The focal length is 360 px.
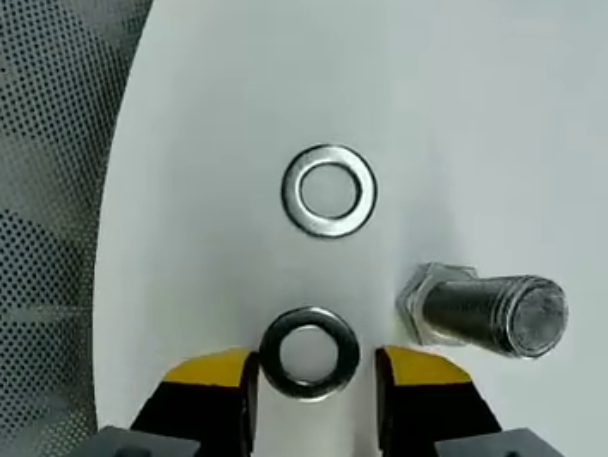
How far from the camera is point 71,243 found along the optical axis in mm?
156

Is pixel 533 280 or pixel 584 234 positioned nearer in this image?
pixel 533 280

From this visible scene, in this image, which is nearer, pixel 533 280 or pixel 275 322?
pixel 533 280

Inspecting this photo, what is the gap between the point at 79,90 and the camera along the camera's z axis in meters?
0.150

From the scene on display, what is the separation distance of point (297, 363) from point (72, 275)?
121 mm

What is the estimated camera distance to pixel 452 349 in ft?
0.418

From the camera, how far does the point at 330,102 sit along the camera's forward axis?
145 millimetres

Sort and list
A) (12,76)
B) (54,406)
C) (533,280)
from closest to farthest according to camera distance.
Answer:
1. (533,280)
2. (12,76)
3. (54,406)

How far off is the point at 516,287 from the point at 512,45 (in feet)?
0.484

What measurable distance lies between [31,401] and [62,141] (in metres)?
0.130

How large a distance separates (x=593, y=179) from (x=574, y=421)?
119 mm

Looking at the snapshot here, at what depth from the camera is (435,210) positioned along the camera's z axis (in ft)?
0.448

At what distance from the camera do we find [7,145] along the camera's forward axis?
0.119 meters

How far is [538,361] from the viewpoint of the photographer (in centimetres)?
12.5

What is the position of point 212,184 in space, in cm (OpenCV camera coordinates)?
(-3.6, -1.7, 14.1)

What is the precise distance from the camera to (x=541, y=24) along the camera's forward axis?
0.151 m

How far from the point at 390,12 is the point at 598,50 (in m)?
0.140

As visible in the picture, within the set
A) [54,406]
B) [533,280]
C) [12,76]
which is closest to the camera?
[533,280]

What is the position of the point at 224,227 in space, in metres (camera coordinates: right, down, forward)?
(-0.031, 0.000, 0.138)

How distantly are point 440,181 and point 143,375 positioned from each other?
0.144m

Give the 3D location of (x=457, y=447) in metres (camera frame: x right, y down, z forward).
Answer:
(0.030, 0.045, 0.058)

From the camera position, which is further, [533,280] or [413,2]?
[413,2]

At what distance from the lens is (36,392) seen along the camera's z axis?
0.129 m
